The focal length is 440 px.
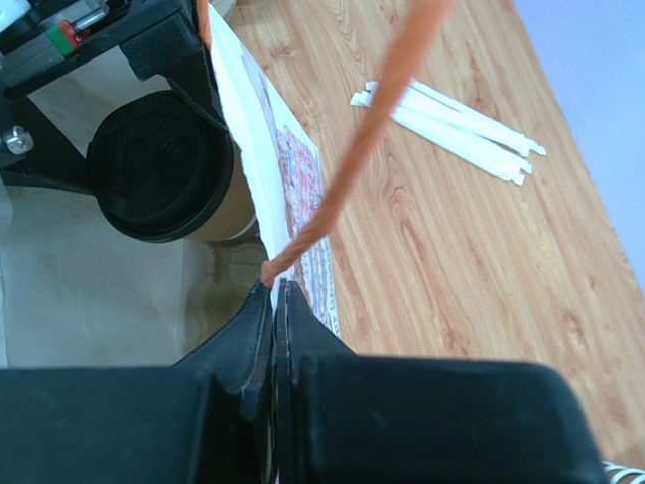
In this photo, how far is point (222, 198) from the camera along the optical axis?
23.4 cm

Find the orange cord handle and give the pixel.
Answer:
[356, 151]

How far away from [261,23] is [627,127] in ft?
1.632

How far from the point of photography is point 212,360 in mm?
79

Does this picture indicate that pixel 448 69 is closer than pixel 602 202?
Yes

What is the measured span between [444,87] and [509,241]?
217mm

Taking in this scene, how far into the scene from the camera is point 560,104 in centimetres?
68.0

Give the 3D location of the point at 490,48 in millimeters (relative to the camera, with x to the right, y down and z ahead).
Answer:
(238, -277, 646)

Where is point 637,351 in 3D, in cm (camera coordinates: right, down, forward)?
(41.6, 14.6, 62.5)

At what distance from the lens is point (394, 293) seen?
48.4cm

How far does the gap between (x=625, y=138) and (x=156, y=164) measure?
0.640 m

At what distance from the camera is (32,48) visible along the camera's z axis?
0.113 m

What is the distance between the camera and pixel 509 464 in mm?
31

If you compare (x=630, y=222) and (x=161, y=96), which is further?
(x=630, y=222)

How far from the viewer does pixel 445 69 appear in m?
0.599

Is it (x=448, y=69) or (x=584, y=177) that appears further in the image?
(x=584, y=177)

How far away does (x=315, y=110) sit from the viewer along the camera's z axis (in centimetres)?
49.5
